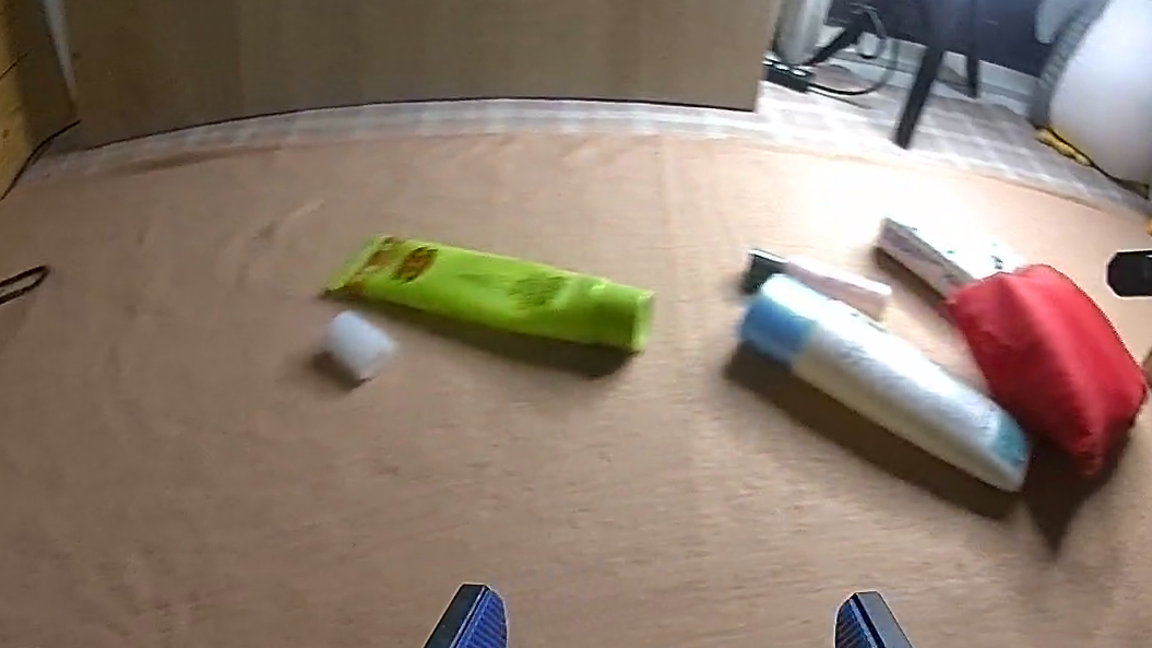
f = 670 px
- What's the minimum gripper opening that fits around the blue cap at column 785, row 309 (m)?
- The blue cap at column 785, row 309: about 0.029 meters.
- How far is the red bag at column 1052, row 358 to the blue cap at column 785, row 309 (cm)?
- The distance is about 12.3 centimeters.
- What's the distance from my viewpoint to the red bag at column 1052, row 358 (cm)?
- It's about 26.4 centimeters away.
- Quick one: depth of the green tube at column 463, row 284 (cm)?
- About 28.9 centimeters from the camera.
